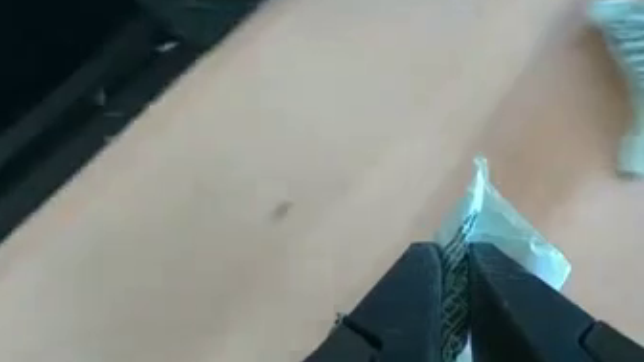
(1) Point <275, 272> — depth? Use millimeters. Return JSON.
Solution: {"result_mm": 142}
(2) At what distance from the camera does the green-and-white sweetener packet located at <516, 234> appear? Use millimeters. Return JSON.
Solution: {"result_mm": 107}
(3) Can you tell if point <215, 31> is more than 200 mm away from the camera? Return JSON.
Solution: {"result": false}
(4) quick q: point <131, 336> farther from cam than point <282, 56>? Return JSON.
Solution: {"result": false}
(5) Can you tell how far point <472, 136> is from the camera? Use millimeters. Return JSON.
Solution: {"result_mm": 154}
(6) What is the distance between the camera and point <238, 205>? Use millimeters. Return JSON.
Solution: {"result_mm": 149}
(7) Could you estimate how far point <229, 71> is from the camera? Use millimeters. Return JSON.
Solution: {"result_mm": 162}
